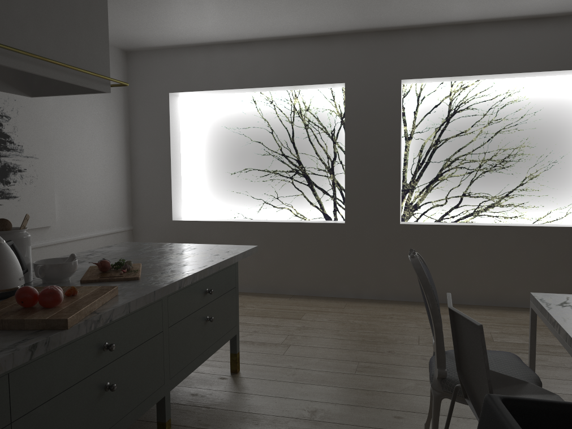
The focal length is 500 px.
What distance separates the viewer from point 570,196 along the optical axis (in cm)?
445

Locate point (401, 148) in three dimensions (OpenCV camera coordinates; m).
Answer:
(1.04, -0.59, 4.52)

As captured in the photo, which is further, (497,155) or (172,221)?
(172,221)

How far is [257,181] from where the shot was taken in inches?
205

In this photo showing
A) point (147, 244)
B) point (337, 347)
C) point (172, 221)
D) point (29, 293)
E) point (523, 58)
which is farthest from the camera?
point (172, 221)

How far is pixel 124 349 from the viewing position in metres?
1.77

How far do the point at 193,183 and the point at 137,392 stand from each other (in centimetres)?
370

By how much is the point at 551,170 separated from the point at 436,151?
1.00m

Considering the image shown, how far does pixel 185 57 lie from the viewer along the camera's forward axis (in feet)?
16.0

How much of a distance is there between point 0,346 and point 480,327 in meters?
1.19

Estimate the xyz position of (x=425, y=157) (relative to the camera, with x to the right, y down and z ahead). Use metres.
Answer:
(1.32, -0.54, 4.75)

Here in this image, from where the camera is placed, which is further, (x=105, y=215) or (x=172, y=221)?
(x=172, y=221)

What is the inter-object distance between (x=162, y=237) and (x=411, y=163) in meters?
2.57

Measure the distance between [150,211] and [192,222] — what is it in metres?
0.47

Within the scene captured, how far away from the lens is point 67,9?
187 centimetres

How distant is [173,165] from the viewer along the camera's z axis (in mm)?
5051

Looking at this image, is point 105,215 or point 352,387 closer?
point 352,387

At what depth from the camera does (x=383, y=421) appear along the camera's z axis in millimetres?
2293

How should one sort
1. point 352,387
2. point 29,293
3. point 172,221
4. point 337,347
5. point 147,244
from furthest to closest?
point 172,221
point 337,347
point 147,244
point 352,387
point 29,293

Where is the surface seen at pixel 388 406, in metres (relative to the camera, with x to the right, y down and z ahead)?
(0.50, 0.94, 2.44)

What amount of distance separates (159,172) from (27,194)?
4.88 feet

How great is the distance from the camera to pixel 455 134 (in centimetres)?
466

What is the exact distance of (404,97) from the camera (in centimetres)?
475
